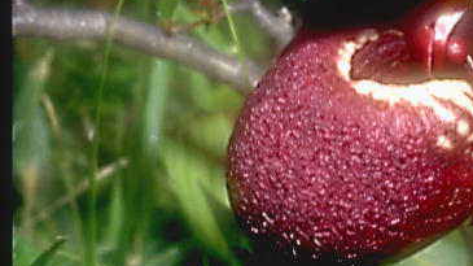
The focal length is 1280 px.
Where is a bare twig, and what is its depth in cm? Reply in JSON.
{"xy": [130, 40], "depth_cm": 26.3}
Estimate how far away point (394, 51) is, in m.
0.194
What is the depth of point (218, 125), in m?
0.255
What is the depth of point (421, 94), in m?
0.192
